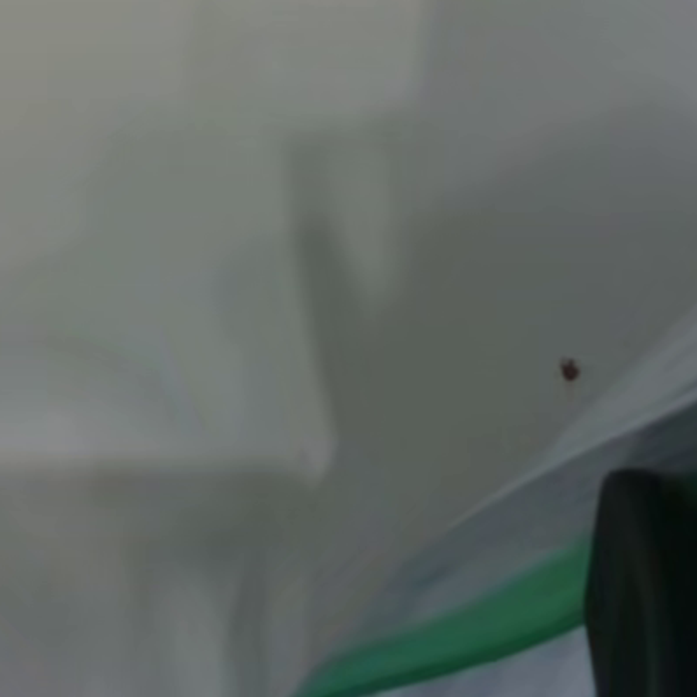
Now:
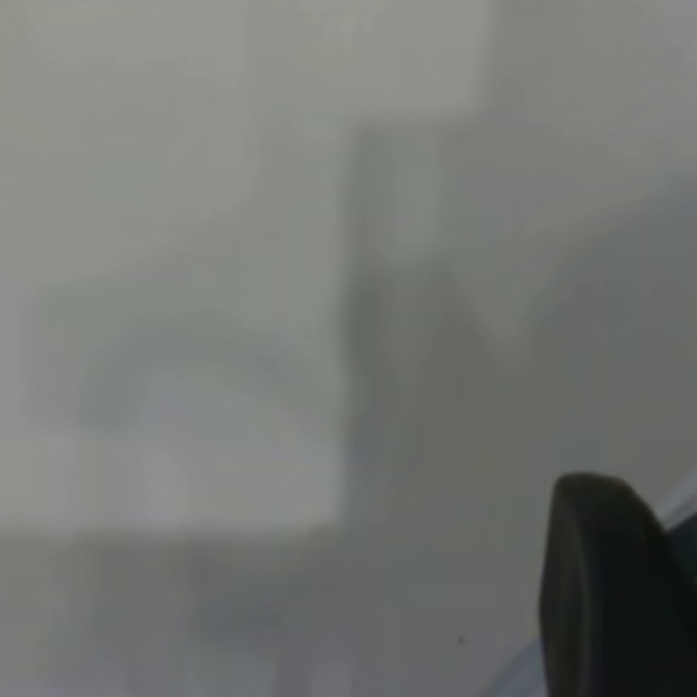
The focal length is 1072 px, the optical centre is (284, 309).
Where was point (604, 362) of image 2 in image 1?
[470, 180]
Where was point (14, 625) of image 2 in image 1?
out of view
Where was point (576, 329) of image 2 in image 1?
[444, 145]
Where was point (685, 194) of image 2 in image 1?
[563, 13]
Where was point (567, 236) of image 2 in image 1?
[440, 50]
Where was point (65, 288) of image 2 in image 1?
out of view
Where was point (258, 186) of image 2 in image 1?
out of view
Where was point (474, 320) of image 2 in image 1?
[340, 132]
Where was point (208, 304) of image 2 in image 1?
[54, 101]
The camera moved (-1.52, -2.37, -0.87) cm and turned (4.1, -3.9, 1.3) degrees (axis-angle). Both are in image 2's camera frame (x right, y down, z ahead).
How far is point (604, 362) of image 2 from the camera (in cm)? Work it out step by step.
Same point in image 1: (470, 180)
Lens distortion: small
With the camera's turn undone = (470, 180) rotated by (-4.1, 3.9, -1.3) degrees = (543, 251)
Shift in y = 251 − 362 = -111 px
Pixels from centre = 251 − 309 = -58 px
Depth = (focal length × move down − pixels from centre × move ahead) ÷ shift = (1072 × (-2.37) − (-58) × (-0.87)) ÷ (-111) = (-2540.64 − 50.46) ÷ (-111) = -2591.1 ÷ (-111) = 23.3 cm
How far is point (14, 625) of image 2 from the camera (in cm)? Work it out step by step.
Same point in image 1: out of view, so can't triangulate
Depth by eye ≈ 20.3 cm
